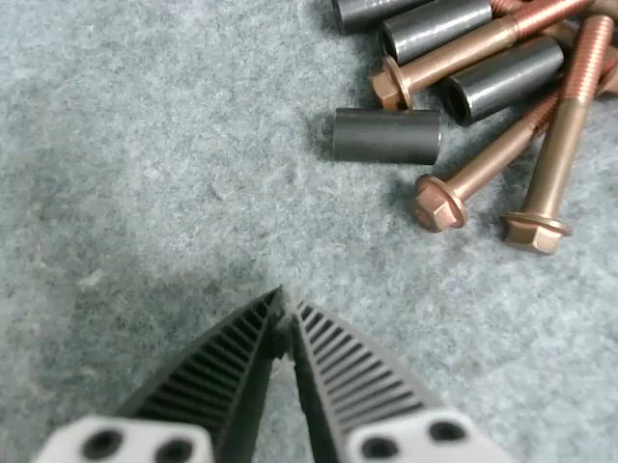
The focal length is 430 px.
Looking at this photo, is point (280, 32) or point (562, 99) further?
point (280, 32)

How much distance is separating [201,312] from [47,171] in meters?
0.08

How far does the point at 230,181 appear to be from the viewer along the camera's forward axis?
0.15 metres

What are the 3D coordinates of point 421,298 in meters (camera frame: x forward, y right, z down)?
(0.136, 0.035, 0.021)

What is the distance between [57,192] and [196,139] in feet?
0.18

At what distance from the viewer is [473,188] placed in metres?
0.13

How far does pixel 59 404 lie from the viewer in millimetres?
145

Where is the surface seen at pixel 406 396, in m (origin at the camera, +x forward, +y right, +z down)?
(0.084, 0.019, 0.032)

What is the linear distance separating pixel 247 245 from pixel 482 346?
0.262 feet

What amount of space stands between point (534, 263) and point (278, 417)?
3.61 inches

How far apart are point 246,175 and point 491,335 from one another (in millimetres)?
93

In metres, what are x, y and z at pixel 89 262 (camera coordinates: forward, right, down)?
(0.151, -0.076, 0.011)

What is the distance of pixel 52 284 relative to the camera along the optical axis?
0.498ft

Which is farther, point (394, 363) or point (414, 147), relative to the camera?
point (414, 147)

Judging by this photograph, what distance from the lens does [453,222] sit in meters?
0.13

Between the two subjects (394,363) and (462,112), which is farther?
(462,112)

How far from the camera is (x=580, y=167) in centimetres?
13.6

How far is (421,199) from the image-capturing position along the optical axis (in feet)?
0.42

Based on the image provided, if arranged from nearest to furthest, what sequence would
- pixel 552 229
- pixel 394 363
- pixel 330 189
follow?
pixel 394 363, pixel 552 229, pixel 330 189

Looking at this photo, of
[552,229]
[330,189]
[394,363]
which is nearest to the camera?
[394,363]

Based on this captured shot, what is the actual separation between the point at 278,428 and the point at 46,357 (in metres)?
0.08

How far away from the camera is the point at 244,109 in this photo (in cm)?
15.4

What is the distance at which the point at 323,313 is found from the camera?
11.5cm
